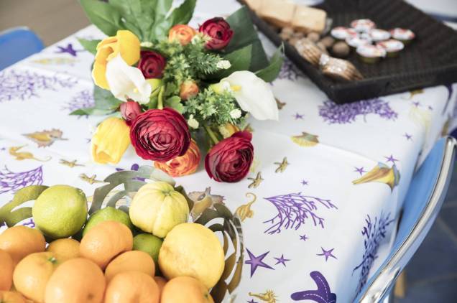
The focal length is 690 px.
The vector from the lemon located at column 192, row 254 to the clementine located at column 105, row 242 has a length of 8.9 cm.
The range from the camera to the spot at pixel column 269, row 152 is 107.2 cm.
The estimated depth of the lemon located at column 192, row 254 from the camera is 71.8 cm.
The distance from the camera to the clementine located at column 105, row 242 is 70.5 cm.
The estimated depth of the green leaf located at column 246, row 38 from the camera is 115.9 cm.
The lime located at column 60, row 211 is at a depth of 77.0 cm.
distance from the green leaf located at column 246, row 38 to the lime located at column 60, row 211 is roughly 51.4 cm
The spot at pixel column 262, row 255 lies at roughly 88.1 cm from the camera.
